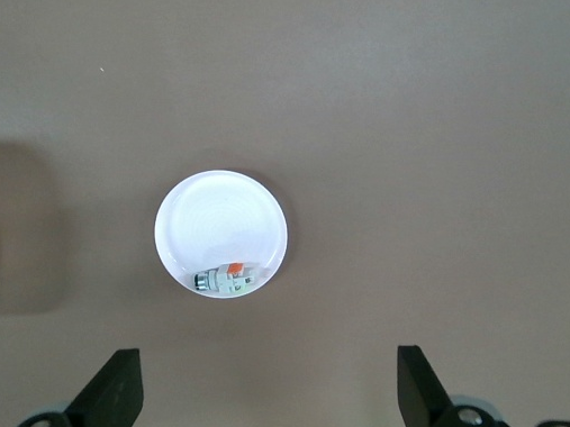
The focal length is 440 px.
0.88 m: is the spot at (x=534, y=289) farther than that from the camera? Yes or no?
No.
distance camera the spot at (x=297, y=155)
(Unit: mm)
599 mm.
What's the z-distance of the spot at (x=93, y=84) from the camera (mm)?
588 mm.
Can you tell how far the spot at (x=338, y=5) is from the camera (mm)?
552 mm.
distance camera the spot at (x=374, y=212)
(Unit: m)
0.612 m.
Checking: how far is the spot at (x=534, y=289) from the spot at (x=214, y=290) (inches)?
18.3 in.
